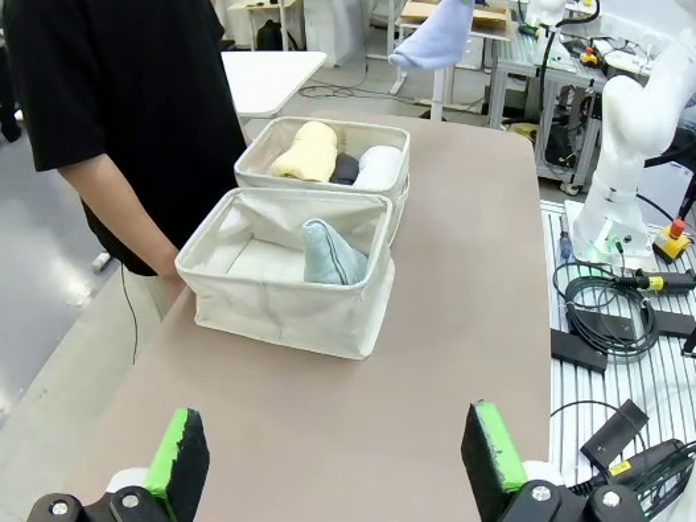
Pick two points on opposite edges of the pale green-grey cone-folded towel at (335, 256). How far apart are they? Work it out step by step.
Actual size ≈ 6.7 cm
Opposite edges: (335, 231), (335, 284)
Size in pixels = 284 - 231 = 53 px
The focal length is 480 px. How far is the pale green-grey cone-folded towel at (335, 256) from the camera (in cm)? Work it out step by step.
Depth = focal length * actual size / size in pixels = 480 * 6.7 / 53 = 60.7 cm
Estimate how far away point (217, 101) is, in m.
0.812
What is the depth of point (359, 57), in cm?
454.7
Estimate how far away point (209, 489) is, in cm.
53.9
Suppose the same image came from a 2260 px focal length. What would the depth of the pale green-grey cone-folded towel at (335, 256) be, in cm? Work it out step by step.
Depth = focal length * actual size / size in pixels = 2260 * 6.7 / 53 = 285.7 cm
